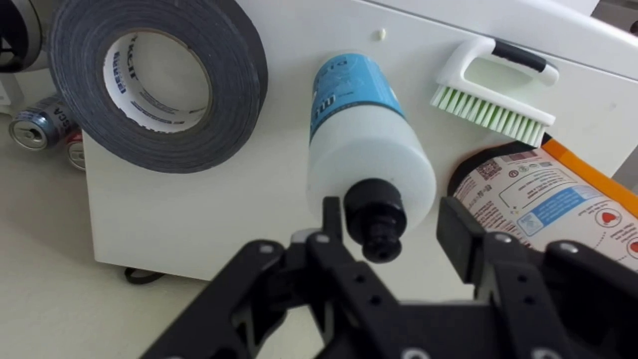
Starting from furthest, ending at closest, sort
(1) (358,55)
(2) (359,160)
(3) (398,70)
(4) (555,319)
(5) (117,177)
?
(5) (117,177) → (3) (398,70) → (1) (358,55) → (2) (359,160) → (4) (555,319)

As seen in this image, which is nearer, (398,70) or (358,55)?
(358,55)

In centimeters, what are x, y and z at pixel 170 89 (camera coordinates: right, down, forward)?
(-13.3, -8.1, 32.2)

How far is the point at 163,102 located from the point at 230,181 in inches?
3.79

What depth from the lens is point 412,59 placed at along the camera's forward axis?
30.8 cm

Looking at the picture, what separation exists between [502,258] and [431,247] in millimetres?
323

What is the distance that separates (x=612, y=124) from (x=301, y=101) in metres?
0.291

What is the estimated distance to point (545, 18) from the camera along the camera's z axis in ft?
0.965

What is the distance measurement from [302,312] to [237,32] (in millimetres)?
348

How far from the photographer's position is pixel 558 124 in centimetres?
34.2

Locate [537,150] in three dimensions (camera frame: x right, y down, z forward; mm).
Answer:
(196, -28, 333)

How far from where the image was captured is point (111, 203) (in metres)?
0.385

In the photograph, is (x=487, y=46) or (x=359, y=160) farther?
(x=487, y=46)

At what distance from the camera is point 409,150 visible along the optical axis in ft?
0.537

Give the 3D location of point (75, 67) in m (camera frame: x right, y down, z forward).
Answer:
(-0.178, -0.082, 0.264)

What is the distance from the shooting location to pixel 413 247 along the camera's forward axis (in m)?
0.422

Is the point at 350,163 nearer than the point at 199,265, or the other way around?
the point at 350,163

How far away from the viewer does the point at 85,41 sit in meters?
0.254

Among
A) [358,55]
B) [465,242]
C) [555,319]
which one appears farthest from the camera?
[358,55]

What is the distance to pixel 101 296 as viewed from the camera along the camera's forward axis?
43.2 cm

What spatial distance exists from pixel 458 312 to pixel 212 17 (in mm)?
237

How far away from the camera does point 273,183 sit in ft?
1.222

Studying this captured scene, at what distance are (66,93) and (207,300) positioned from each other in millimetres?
262
